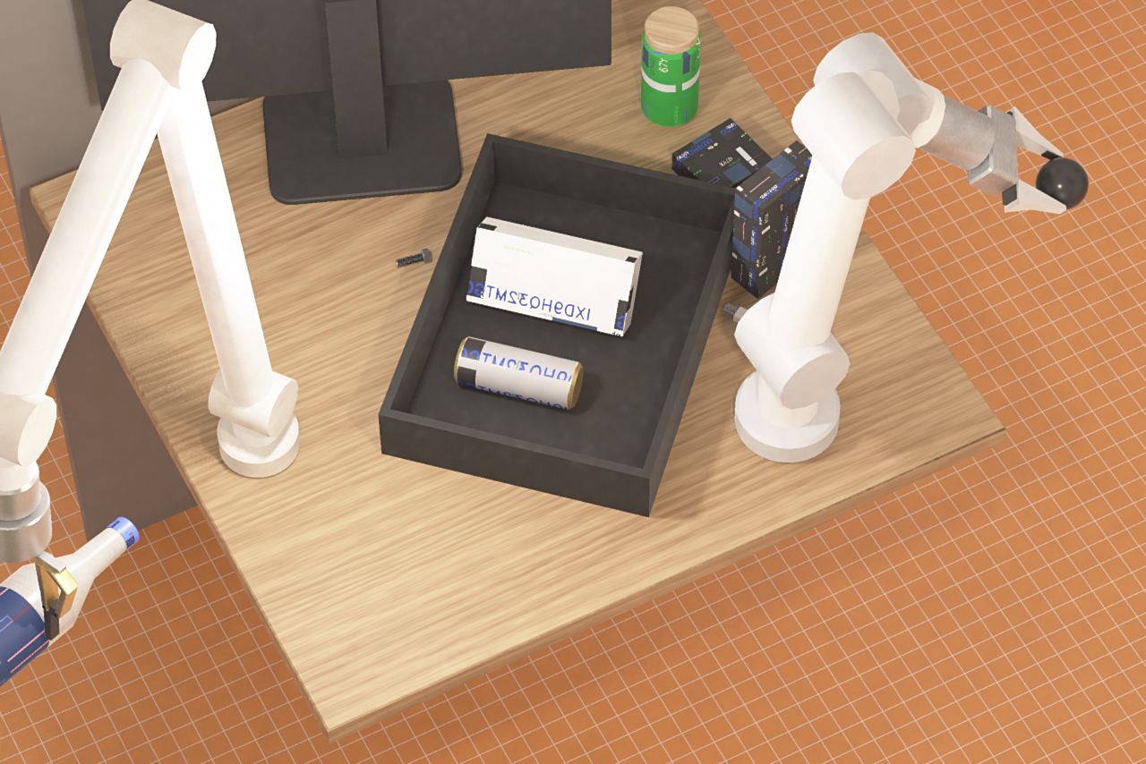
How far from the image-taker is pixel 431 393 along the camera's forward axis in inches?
156.88

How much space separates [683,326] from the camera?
4034 millimetres

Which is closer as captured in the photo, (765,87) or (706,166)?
(706,166)

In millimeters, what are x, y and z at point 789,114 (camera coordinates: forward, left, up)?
(5231, -310, 384)

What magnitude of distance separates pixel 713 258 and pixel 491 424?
304 millimetres

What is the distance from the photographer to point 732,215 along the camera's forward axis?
4.033m

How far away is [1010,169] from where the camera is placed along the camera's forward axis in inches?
149.84

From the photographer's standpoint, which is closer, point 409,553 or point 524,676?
point 409,553

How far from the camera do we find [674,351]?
401.5 cm

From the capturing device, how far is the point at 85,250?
3280 millimetres

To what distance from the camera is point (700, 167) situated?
4.129 metres

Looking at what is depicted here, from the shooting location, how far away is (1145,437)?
4907 millimetres

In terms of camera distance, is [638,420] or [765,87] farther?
[765,87]

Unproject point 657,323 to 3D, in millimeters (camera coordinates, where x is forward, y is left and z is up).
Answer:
(4037, -94, 65)

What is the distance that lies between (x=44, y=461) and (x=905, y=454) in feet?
4.706

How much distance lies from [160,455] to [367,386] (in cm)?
79.7

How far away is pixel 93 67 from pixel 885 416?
96.8 centimetres

